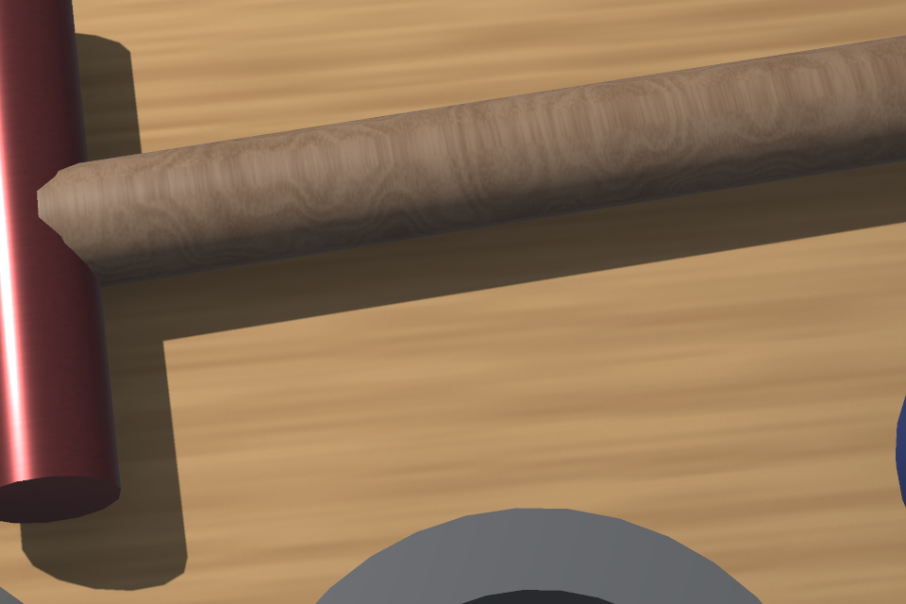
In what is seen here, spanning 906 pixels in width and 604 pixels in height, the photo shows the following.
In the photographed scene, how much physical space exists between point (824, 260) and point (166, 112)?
140 millimetres

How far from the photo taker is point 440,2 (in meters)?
0.392

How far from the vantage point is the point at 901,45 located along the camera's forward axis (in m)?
0.359

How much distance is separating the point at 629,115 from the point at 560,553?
0.088 metres

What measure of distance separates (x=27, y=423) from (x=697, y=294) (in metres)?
0.134

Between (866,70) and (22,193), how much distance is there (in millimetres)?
166

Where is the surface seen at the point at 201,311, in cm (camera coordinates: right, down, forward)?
(-5.1, 0.2, 36.4)

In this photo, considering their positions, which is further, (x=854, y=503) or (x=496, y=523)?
(x=854, y=503)

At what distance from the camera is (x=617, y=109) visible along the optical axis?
352mm

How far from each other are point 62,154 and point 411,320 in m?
0.076

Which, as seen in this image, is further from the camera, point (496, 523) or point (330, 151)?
point (330, 151)

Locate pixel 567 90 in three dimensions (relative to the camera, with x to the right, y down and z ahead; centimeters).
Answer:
(2.3, -4.2, 35.9)

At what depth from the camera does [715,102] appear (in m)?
0.353

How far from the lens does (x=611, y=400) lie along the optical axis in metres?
0.356

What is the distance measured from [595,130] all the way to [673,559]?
85mm

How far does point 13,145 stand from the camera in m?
0.350

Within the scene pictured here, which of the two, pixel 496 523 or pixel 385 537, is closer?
pixel 496 523

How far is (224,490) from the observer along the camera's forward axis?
0.350 metres

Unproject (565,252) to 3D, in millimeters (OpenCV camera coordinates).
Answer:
(23, -10, 368)

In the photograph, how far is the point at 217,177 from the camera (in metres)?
0.348

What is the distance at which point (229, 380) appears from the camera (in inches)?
14.12
